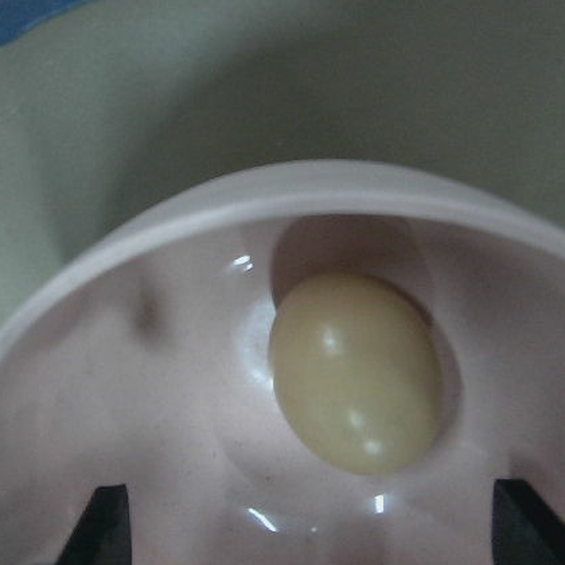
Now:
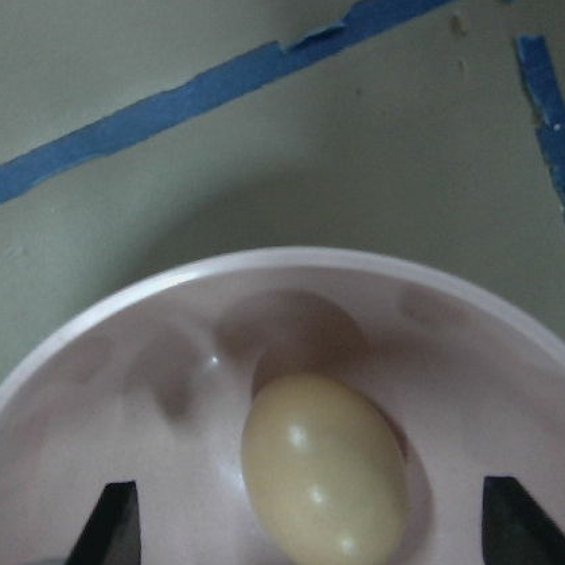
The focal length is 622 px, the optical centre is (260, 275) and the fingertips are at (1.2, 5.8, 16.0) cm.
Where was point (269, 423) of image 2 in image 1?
[302, 329]
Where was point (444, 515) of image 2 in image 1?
[473, 411]
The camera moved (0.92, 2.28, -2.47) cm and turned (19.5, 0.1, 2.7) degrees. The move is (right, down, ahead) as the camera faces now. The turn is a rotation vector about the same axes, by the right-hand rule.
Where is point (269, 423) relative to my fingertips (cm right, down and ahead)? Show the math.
Same point in image 1: (302, 329)
Lens distortion: small
Corrected for the turn = (302, 329) rotated by (-19.5, -0.1, -2.7) degrees = (313, 556)
Shift in y = 556 - 423 = 133 px
Pixels from centre = 556 - 275 = 281 px
Depth = (focal length * move down - pixels from centre * move ahead) / shift = (622 * 2.28 - 281 * (-2.47)) / 133 = (1418.16 - (-694.07)) / 133 = 2112.23 / 133 = 15.9 cm
Right of the camera = (x - centre x) * depth / focal length = (269 - 260) * 15.9 / 622 = 0.2 cm
Down from the camera = (y - centre y) * depth / focal length = (423 - 275) * 15.9 / 622 = 3.8 cm
Offset = (right, down, depth) - fingertips = (0.2, 3.8, 15.9) - (1.2, 5.8, 16.0) = (-1.0, -2.0, -0.1) cm
Between the fingers? no
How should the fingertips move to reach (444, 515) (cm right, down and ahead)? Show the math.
Same point in image 1: (473, 411)
Lens distortion: small
Corrected for the turn = (473, 411) rotated by (-19.5, -0.1, -2.7) degrees = (515, 648)
Shift in y = 648 - 515 = 133 px
Pixels from centre = 648 - 275 = 373 px
Depth = (focal length * move down - pixels from centre * move ahead) / shift = (622 * 2.28 - 373 * (-2.47)) / 133 = (1418.16 - (-921.31)) / 133 = 2339.47 / 133 = 17.6 cm
Right of the camera = (x - centre x) * depth / focal length = (444 - 260) * 17.6 / 622 = 5.2 cm
Down from the camera = (y - centre y) * depth / focal length = (515 - 275) * 17.6 / 622 = 6.8 cm
Offset = (right, down, depth) - fingertips = (5.2, 6.8, 17.6) - (1.2, 5.8, 16.0) = (4.0, 1.0, 1.6) cm
Between the fingers? maybe
